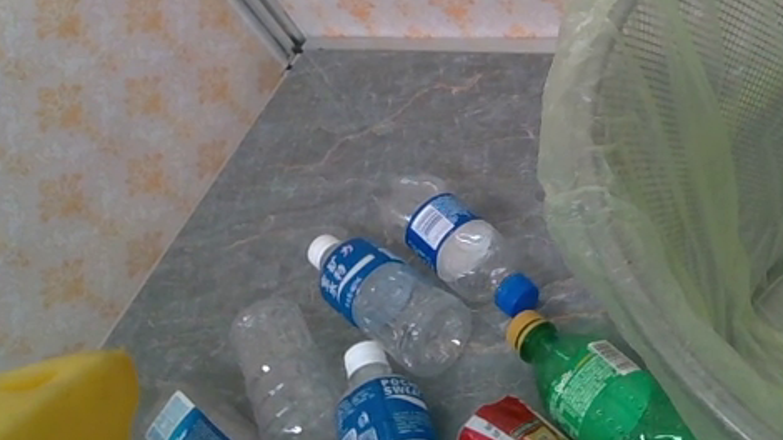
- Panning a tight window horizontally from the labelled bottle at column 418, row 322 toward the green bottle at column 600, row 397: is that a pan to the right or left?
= right
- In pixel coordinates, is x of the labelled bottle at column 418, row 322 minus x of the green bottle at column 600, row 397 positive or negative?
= negative
